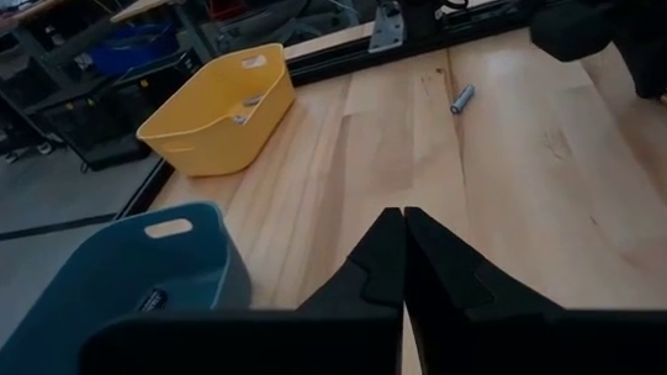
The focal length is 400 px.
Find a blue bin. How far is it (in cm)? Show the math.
Position in the image: (139, 43)
Edge pixels: (94, 61), (174, 28)
Span in pixels = √((174 − 94)² + (61 − 28)²) = 87 px
Physical span ≈ 63.4 cm
Distance from the camera = focal length × physical span / span in pixels = 400 × 63.4 / 87 = 291.5 cm
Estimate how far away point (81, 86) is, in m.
2.574
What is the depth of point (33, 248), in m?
2.193
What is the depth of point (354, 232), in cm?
35.0
